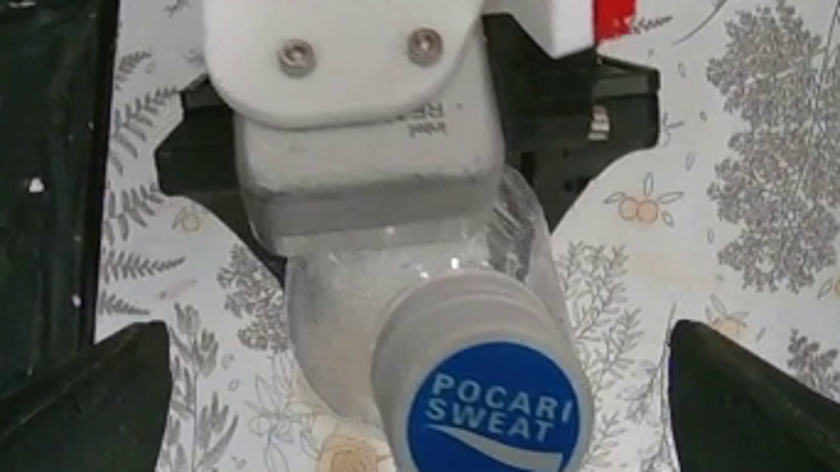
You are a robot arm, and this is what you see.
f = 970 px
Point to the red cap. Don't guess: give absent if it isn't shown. absent
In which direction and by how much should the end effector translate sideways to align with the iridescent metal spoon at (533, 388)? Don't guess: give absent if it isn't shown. absent
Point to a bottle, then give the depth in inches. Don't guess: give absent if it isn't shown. (352, 308), 6.6 in
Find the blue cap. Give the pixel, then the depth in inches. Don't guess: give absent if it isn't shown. (482, 424), 5.2 in
